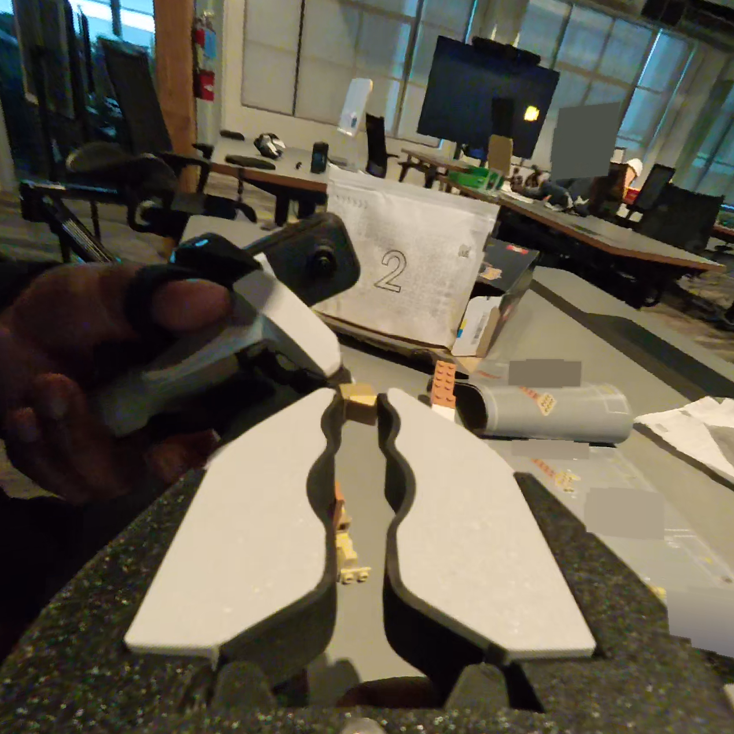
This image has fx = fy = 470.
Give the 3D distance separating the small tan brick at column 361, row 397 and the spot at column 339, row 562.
I get 0.120 m.
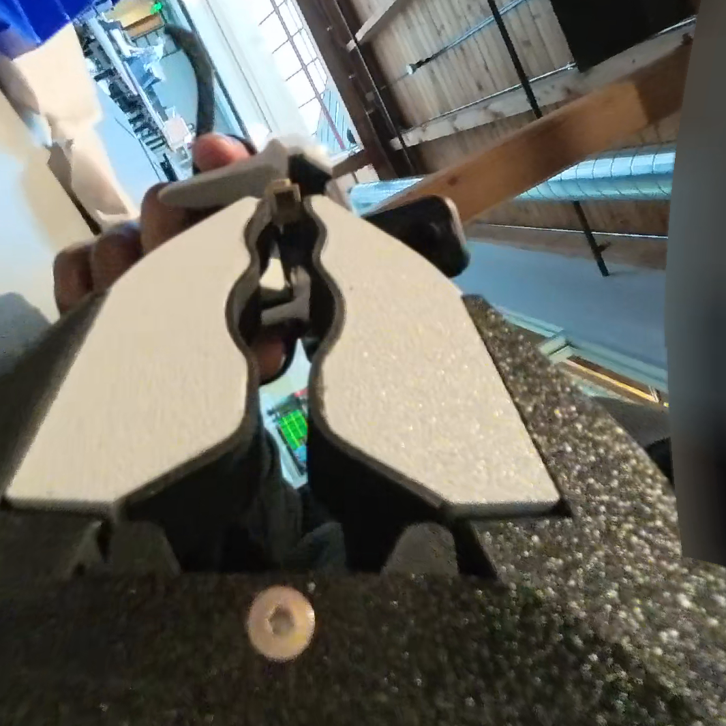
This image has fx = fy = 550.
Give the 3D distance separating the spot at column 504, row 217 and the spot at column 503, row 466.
I get 4.997 m.
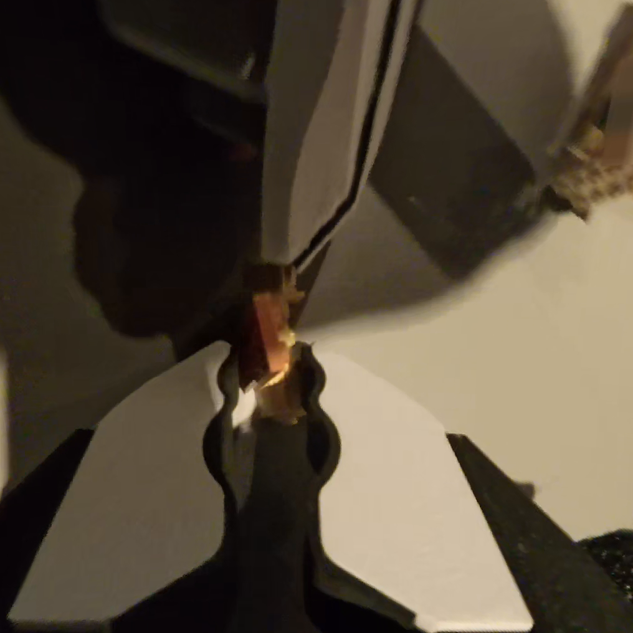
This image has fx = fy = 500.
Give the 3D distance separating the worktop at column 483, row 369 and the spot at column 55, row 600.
I get 0.143 m.
